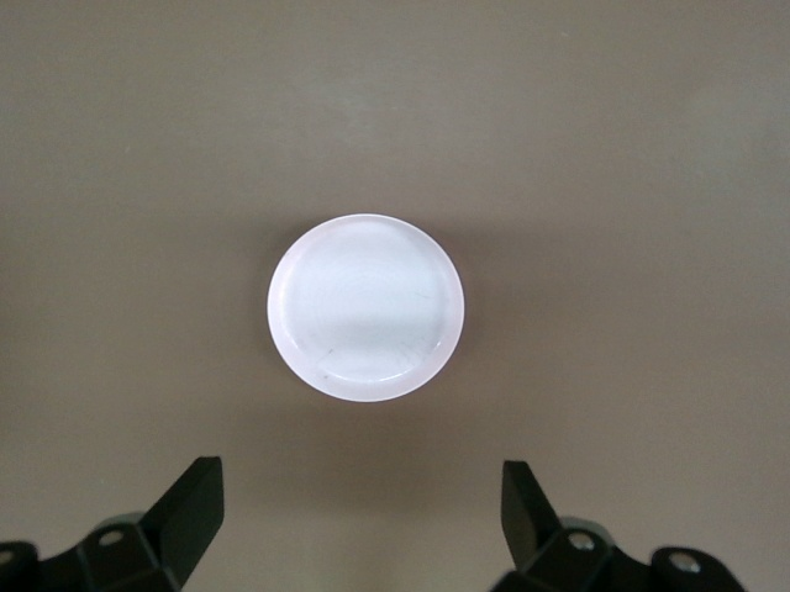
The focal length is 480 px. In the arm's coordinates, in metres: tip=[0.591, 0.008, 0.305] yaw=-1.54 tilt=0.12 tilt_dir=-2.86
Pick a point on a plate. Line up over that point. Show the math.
Plate: pixel (365, 305)
Where the gripper would land: (373, 286)
Gap right in the picture ≈ -0.008 m
Gap up in the picture ≈ -0.019 m
Picture right, in the arm's axes = (cos(yaw), sin(yaw)) = (cos(-1.54), sin(-1.54)) = (0.031, -1.000)
Picture up, in the arm's axes = (-sin(yaw), cos(yaw)) = (1.000, 0.031)
Move = gap right × picture right + gap up × picture up = -0.008 × (0.031, -1.000) + (-0.019) × (1.000, 0.031) = (-0.019, 0.007) m
New position = tip + move = (0.591, 0.008) + (-0.019, 0.007) = (0.572, 0.015) m
Length of the move = √((-0.019)² + 0.007²) = 0.02025 m
Lined up before moving (within 0.02 m)? 0.02025 ≥ 0.02, so no
